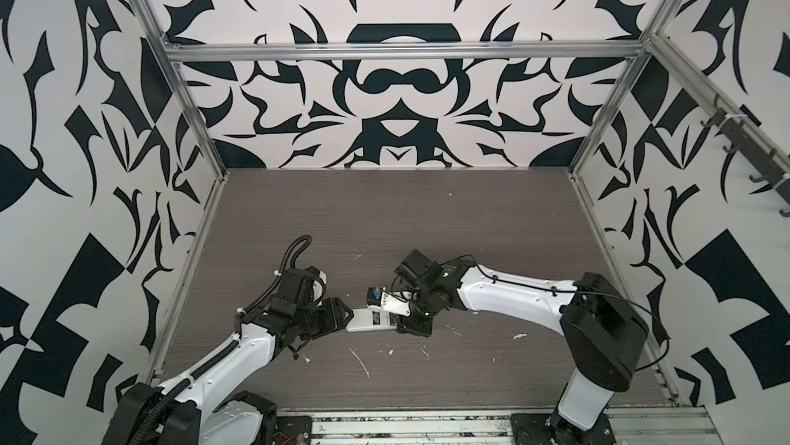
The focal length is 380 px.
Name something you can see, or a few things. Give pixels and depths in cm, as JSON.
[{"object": "aluminium frame rail", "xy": [415, 52], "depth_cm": 93.5}]
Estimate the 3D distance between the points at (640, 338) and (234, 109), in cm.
108.1
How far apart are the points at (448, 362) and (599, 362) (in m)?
0.43
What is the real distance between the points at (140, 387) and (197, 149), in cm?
85.9
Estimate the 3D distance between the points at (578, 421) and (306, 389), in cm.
52.7
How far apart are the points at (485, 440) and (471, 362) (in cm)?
15.4
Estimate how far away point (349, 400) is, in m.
0.80
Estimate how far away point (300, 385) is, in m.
0.82
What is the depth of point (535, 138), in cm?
118.3
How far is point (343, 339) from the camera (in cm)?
87.4
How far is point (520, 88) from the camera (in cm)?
105.5
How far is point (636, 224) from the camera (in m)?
1.00
